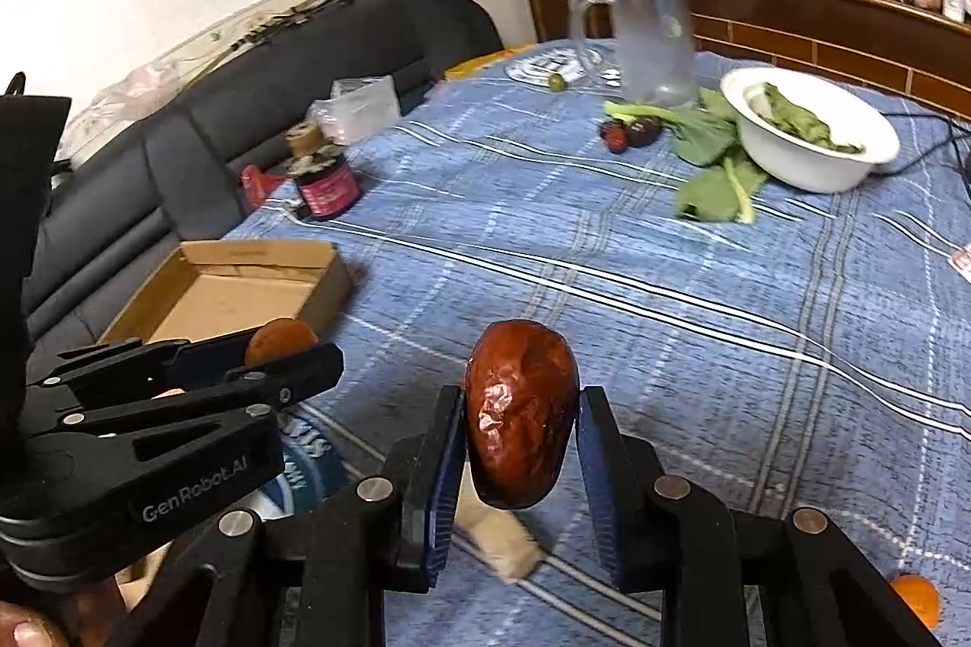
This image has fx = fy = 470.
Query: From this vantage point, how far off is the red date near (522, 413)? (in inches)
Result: 4.1 inches.
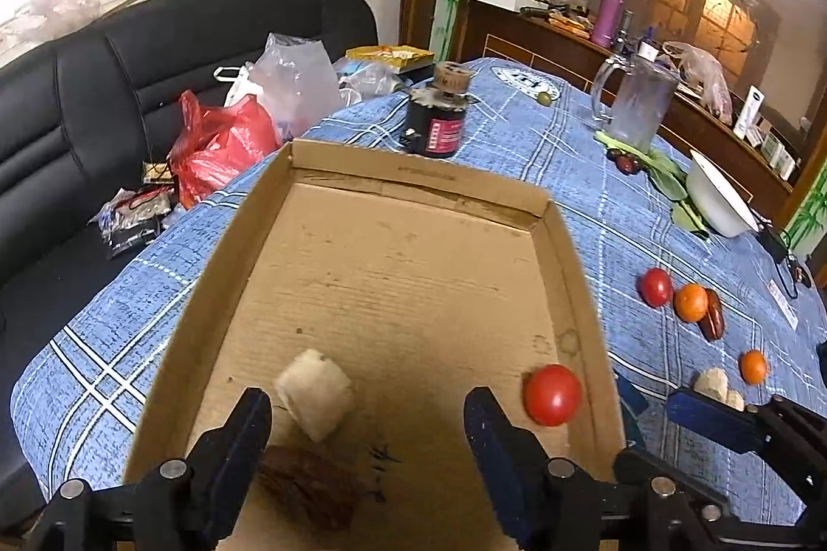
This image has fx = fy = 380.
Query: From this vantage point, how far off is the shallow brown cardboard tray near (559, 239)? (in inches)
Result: 9.4 inches.
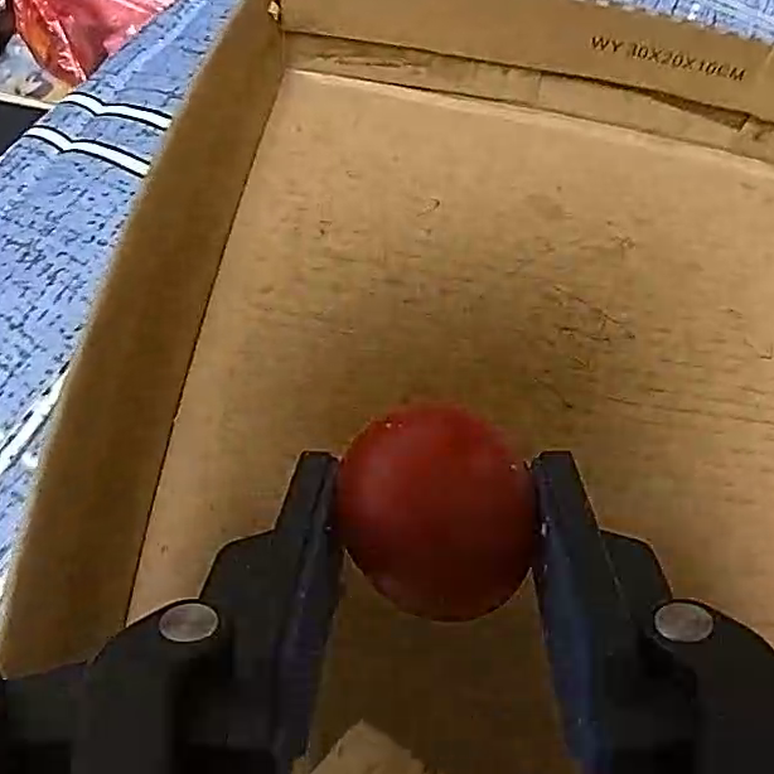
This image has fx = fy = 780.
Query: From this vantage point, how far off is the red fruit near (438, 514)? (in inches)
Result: 4.0 inches.
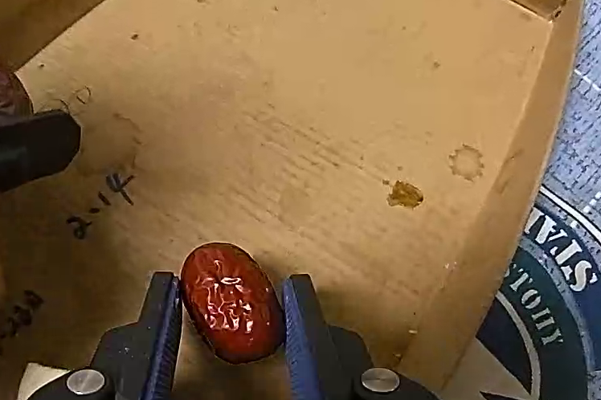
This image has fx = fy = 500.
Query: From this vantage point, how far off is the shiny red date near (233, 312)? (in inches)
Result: 4.3 inches.
